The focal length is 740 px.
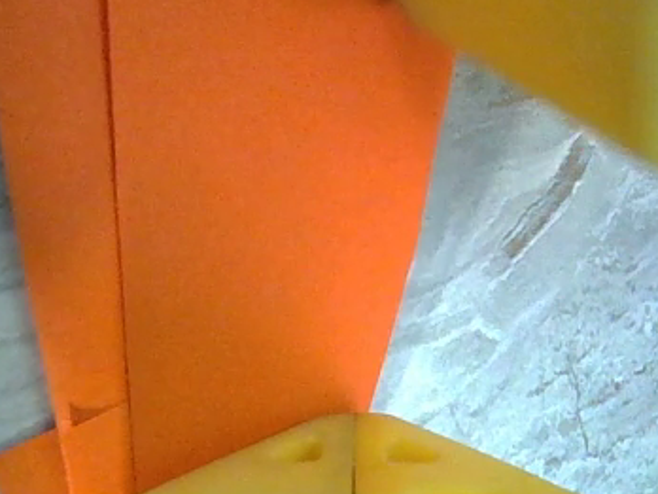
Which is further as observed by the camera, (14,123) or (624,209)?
(624,209)

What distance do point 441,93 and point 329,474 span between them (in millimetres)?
47

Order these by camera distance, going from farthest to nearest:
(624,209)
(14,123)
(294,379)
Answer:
(624,209)
(294,379)
(14,123)

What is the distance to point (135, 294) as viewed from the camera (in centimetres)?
7.3

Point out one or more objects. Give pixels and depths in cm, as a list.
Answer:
- long folded strip (252, 159): 7.7 cm

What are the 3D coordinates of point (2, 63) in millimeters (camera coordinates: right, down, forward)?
(-28, -16, 62)

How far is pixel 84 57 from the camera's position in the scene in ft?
0.213

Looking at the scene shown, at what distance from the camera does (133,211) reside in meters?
0.071

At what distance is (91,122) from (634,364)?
109 millimetres

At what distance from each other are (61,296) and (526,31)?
0.165 ft

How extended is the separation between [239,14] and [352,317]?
0.039 meters

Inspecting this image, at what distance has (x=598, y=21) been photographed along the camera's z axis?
0.062 m

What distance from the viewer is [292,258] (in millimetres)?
83

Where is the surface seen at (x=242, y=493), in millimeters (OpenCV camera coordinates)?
(-8, 23, 74)

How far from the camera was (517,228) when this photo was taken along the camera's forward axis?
11.0 cm

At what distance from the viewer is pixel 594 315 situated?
0.415 ft

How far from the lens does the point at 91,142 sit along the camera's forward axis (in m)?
0.067

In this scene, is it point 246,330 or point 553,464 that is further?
point 553,464
